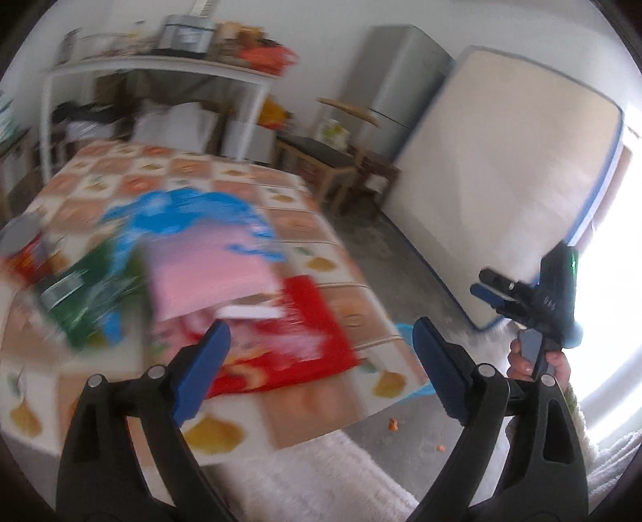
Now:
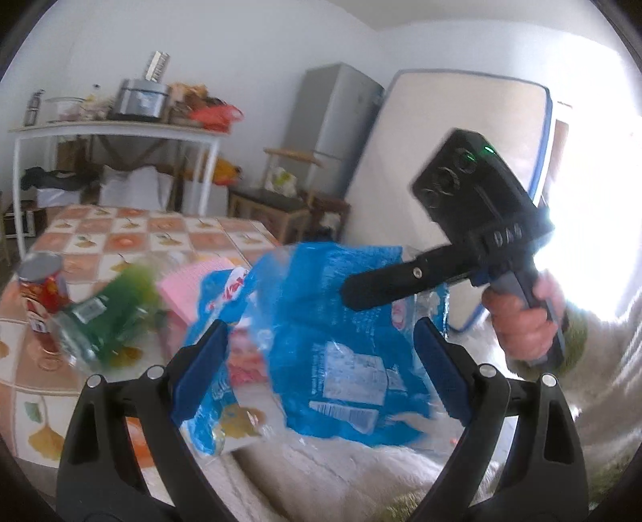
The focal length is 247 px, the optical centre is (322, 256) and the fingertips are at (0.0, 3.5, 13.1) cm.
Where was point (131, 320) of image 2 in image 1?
[113, 294]
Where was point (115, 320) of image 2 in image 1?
[95, 294]
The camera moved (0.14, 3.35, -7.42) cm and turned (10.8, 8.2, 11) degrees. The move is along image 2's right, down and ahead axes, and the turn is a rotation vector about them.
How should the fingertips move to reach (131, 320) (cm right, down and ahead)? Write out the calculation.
In image 1: (113, 294)
Lens distortion: too large to triangulate
Depth by eye ≈ 19.2 cm
Right of the camera ≈ -19.6 cm
Down from the camera ≈ 6.6 cm
From the fingertips = (right, down, depth) − fingertips = (-19.6, 6.6, 19.2) − (0.0, 3.5, 13.1) = (-19.6, 3.1, 6.1) cm
Between the fingers? no
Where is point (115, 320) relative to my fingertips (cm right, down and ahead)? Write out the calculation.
In image 1: (95, 294)
Lens distortion: too large to triangulate
Depth by eye ≈ 16.9 cm
Right of the camera ≈ -19.9 cm
Down from the camera ≈ 6.1 cm
From the fingertips = (right, down, depth) − fingertips = (-19.9, 6.1, 16.9) − (0.0, 3.5, 13.1) = (-19.9, 2.6, 3.8) cm
Between the fingers? no
